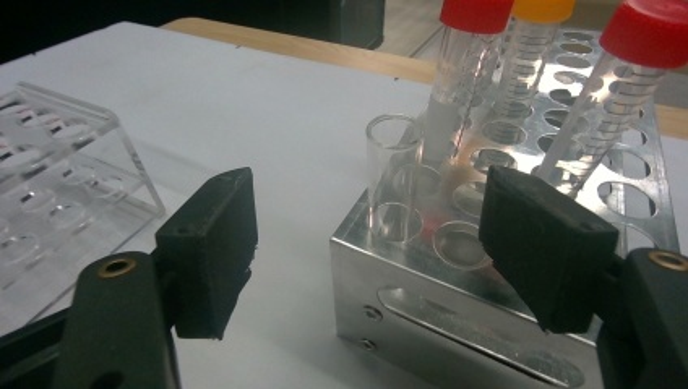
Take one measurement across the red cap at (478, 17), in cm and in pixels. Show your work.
Physical size ≈ 2.0 cm
Edges: (440, 17), (508, 17)
Size in pixels = 508 - 440 = 68 px
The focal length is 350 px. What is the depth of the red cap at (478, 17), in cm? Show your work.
Depth = focal length · physical size / size in pixels = 350 · 2.0 / 68 = 10.3 cm
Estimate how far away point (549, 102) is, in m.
0.176
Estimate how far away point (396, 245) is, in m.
0.115
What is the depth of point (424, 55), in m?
2.068
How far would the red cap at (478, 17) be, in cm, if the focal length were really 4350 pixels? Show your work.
Depth = focal length · physical size / size in pixels = 4350 · 2.0 / 68 = 127.9 cm
